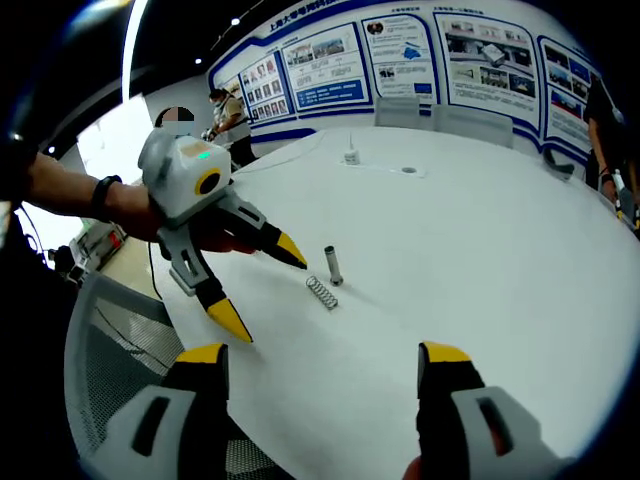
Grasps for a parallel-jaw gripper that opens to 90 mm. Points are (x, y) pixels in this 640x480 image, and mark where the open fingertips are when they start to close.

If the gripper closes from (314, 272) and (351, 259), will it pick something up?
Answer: Yes

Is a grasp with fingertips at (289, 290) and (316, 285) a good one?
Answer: No

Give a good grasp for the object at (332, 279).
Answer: [[320, 270], [346, 264]]

